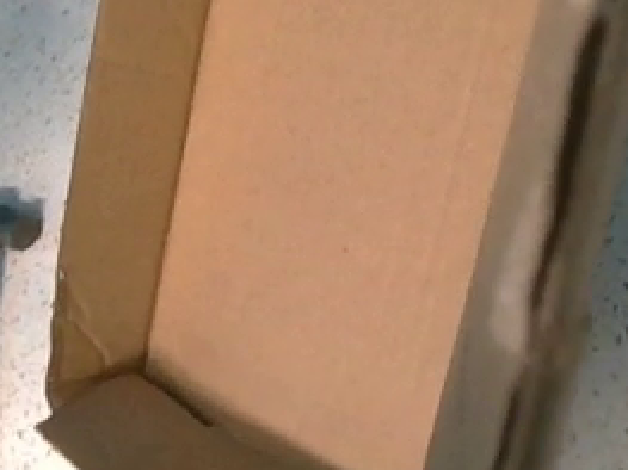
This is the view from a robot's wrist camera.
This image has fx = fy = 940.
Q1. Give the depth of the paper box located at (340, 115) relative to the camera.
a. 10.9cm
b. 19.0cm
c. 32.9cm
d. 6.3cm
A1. c. 32.9cm

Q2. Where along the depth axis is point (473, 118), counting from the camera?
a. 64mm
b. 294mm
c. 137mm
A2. b. 294mm

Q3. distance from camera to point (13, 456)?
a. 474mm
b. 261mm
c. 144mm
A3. a. 474mm

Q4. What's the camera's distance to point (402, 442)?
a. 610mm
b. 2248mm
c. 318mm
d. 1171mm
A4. c. 318mm

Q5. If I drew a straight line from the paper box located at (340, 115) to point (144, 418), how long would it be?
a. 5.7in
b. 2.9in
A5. a. 5.7in

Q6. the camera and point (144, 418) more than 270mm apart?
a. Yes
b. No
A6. a. Yes

